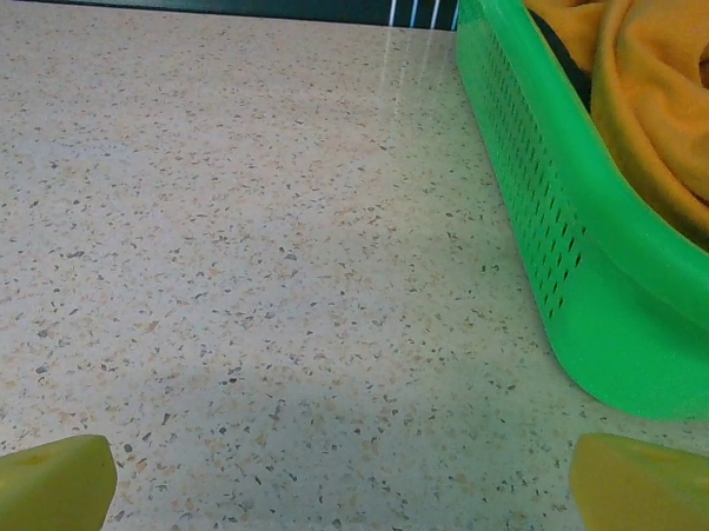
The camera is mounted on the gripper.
Input: Estimate how far the cloth @ [642, 50] sits to the left or right of the gripper tips. (in millimeters) Number only. Count right as positive.
Output: +105
Input: How far must the end effector move forward until its tips are level with the cloth @ [642, 50], in millimeters? Number only.
Output: 111
